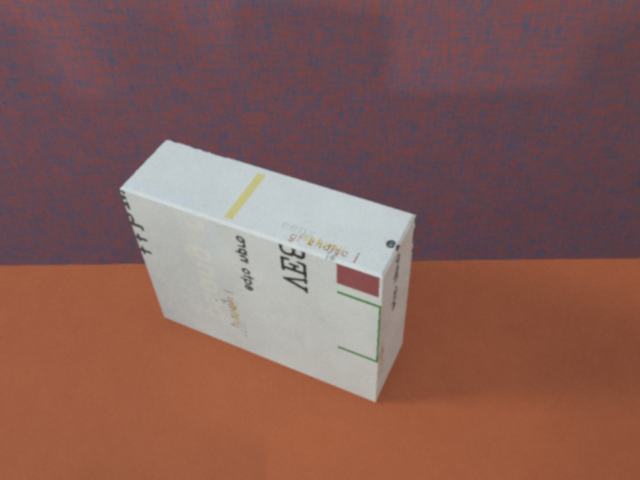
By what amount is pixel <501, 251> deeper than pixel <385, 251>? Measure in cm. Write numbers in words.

forty-seven centimetres

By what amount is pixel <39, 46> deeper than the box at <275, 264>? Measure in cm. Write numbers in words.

twenty-nine centimetres

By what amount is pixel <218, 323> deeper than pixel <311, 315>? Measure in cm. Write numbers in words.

three centimetres

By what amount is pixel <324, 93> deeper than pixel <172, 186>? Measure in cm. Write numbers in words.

thirty-one centimetres

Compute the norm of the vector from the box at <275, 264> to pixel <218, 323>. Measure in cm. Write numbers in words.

five centimetres

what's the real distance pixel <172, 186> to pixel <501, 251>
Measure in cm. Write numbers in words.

fifty centimetres

